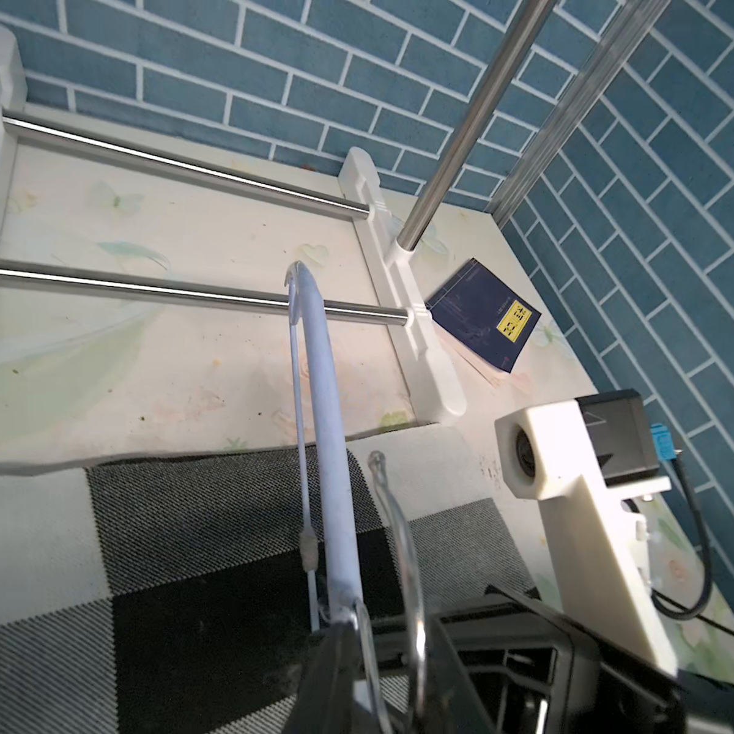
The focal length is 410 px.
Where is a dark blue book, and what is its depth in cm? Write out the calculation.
Location: (478, 307)
Endpoints: (445, 282), (523, 345)
Apparent size = √((523 − 445)² + (345 − 282)²) = 100 px
Actual size ≈ 13.1 cm
Distance = focal length × actual size ÷ apparent size = 410 × 13.1 ÷ 100 = 53.7 cm
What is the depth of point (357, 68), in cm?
50.6
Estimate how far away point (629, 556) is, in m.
0.135
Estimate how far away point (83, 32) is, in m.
0.390
